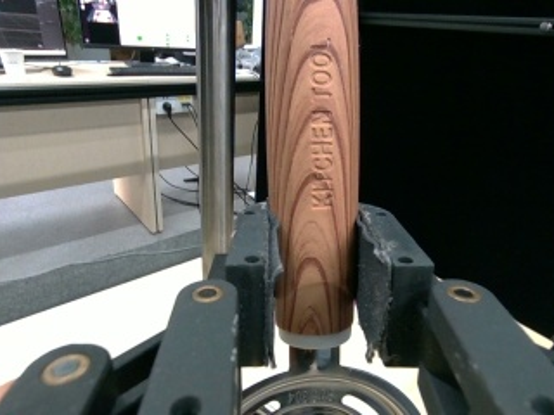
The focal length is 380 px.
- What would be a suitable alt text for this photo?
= A robot gripper around a wood-patterned kitchen tool handle, with an office desk in the background.
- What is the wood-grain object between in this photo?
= It is between the two dark jaws of the gripper.
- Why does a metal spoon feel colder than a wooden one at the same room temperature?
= Metal conducts heat away from your hand faster than wood does.
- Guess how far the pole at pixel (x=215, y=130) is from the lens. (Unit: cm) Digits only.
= 20.0
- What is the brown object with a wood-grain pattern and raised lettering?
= A kitchen tool handle
